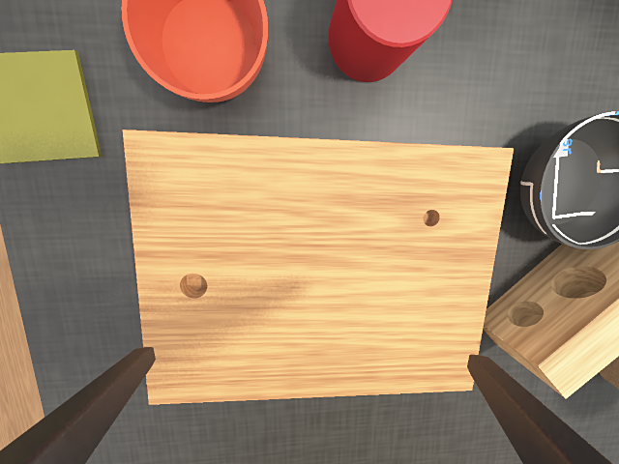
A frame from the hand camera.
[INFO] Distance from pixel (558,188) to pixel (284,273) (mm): 190
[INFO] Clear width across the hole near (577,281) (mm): 26
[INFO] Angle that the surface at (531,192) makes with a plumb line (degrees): 9
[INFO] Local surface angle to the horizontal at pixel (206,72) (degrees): 0
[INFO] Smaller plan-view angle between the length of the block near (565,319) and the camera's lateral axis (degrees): 43
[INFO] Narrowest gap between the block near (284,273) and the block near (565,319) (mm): 9
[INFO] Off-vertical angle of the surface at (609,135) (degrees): 28
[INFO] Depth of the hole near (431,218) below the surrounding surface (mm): 8
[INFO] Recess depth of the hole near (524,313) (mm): 14
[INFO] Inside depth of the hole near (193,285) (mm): 11
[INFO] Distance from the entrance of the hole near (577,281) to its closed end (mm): 25
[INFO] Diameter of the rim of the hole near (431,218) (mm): 10
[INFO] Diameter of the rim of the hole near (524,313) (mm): 20
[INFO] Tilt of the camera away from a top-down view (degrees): 12
